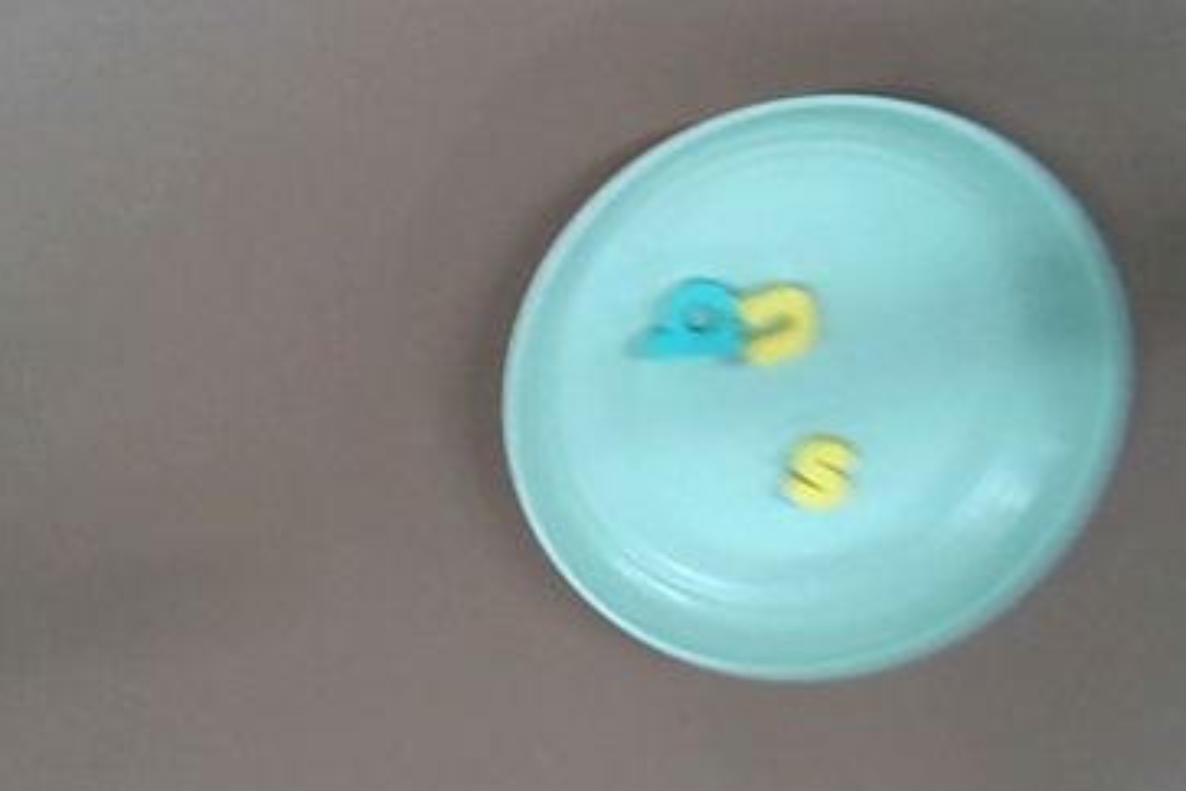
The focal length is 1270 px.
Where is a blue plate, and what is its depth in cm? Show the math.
Pixel: (965, 367)
Edges: (504, 387), (1128, 387)
Size in pixels = 1128 - 504 = 624 px
Physical size ≈ 20.1 cm
Depth = focal length · physical size / size in pixels = 1270 · 20.1 / 624 = 40.9 cm
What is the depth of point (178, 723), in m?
0.478
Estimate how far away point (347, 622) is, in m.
0.463
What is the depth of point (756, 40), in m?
0.387
